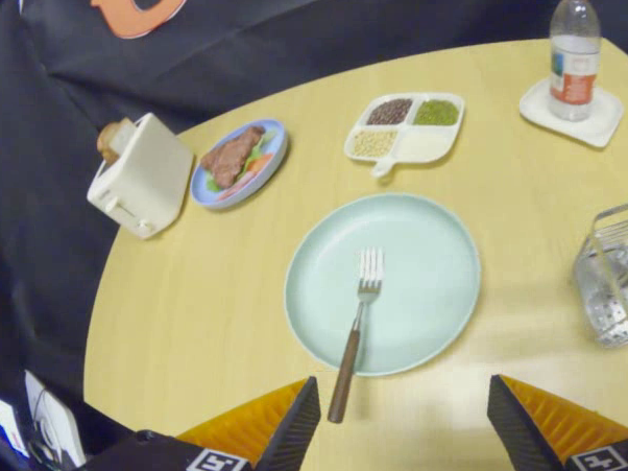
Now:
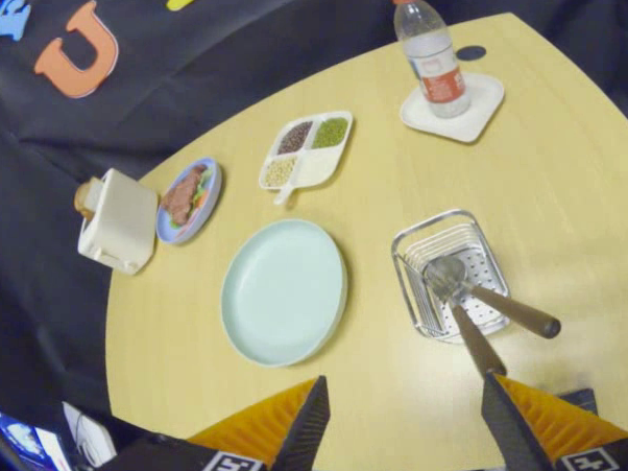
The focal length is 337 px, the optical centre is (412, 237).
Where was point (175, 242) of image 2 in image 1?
[214, 206]
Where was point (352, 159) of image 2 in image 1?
[464, 143]
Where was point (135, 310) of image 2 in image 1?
[140, 281]
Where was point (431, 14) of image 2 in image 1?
[590, 15]
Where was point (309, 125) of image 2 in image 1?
[408, 102]
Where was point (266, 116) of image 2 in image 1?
[344, 89]
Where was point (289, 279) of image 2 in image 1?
[389, 263]
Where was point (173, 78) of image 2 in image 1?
[239, 35]
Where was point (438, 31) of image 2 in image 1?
[594, 33]
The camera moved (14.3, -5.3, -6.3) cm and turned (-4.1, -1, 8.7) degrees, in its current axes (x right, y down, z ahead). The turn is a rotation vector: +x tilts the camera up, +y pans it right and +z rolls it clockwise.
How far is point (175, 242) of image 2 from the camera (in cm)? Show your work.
Match in image 1: (214, 206)
Lens distortion: too large to triangulate
Depth: about 52.3 cm
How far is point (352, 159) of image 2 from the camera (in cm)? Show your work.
Match in image 1: (464, 143)
Lens distortion: too large to triangulate
Depth: about 47.8 cm
